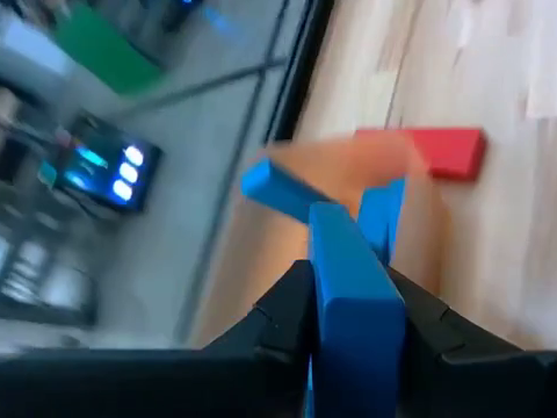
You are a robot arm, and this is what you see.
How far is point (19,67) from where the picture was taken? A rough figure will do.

Approximately 2.92 m

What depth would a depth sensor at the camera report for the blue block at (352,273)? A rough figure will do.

Approximately 0.08 m

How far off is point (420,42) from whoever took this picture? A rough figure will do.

Approximately 0.28 m

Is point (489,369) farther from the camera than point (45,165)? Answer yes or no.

No

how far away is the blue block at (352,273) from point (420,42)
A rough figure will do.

Approximately 0.26 m

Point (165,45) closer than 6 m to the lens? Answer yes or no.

Yes

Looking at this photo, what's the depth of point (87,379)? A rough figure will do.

Approximately 0.04 m

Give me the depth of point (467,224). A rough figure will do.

Approximately 0.21 m

